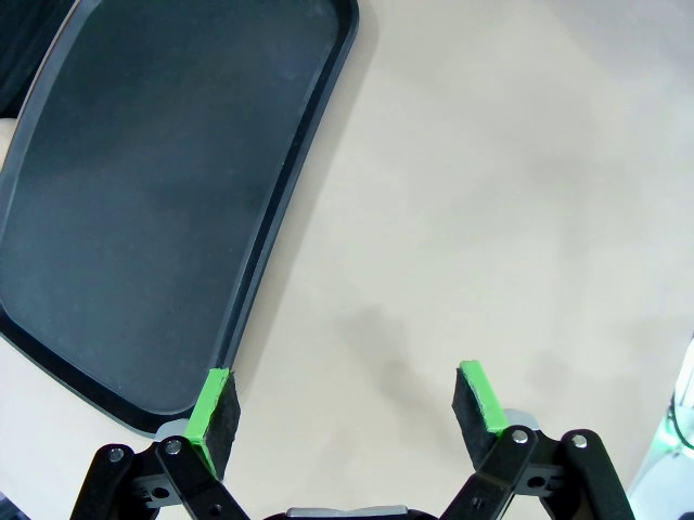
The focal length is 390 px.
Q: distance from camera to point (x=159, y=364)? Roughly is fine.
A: 23cm
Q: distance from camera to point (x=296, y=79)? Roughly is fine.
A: 23cm
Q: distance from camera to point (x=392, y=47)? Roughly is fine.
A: 22cm
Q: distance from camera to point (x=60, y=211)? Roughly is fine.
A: 24cm
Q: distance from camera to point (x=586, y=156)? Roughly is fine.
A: 21cm
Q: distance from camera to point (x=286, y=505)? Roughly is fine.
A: 23cm
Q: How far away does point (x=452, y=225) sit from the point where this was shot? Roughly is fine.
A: 22cm
